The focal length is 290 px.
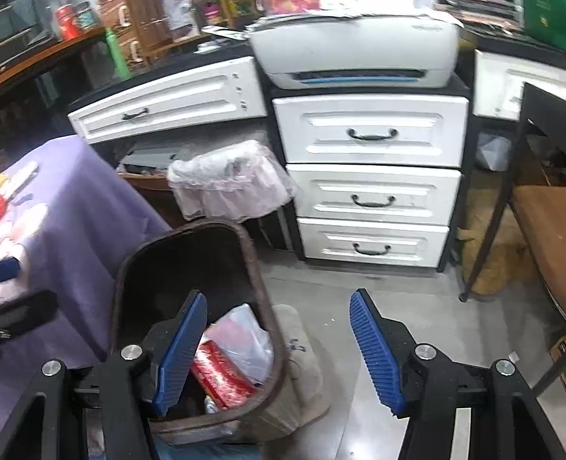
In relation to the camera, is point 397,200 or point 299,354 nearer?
point 299,354

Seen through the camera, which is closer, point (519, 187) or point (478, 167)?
point (519, 187)

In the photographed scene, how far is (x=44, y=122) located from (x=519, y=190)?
212.6 cm

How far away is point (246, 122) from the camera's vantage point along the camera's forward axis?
2.581 ft

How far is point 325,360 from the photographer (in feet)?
2.49

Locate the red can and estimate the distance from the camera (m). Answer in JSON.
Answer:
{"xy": [220, 370], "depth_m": 0.446}

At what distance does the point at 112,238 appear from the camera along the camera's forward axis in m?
0.38

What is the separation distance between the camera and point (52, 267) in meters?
0.23

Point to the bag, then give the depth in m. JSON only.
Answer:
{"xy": [244, 337], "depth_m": 0.519}

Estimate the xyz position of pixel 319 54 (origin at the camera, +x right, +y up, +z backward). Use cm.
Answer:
(7.0, 32.7, -47.4)

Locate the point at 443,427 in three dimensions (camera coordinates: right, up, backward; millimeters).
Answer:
(35, -43, -45)

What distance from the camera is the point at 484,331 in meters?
0.68

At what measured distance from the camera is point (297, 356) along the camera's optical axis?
563mm

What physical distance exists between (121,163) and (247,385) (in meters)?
0.98

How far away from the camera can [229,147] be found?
0.73 metres

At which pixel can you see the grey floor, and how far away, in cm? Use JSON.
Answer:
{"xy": [420, 294], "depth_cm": 83.3}

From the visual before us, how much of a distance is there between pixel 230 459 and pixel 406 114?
2.249 ft

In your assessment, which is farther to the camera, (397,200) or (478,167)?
(478,167)

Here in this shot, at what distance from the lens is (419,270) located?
89.4cm

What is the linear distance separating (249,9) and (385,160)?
627 millimetres

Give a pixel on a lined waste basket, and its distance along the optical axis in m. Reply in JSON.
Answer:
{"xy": [230, 180], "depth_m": 0.750}

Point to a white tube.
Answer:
(23, 177)
